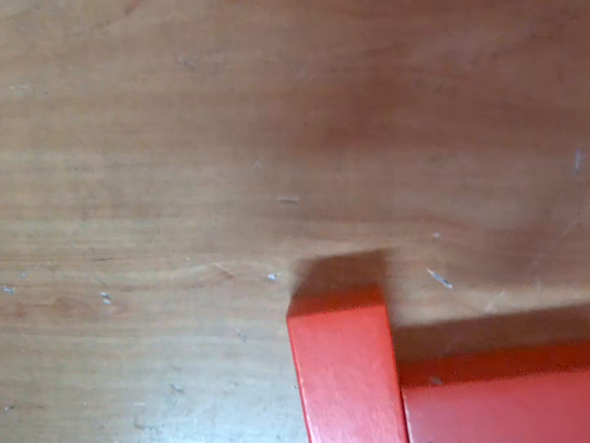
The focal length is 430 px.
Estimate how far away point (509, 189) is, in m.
0.13
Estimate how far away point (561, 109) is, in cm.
12.3
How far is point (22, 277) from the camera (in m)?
0.16
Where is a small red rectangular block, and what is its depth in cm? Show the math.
Location: (337, 327)
Endpoints: (303, 409), (400, 392)
Span in the image = sqrt((400 - 303)^2 + (409 - 392)^2) = 98 px
Physical span: about 2.9 cm
Depth = focal length * physical span / span in the image = 430 * 2.9 / 98 = 12.7 cm
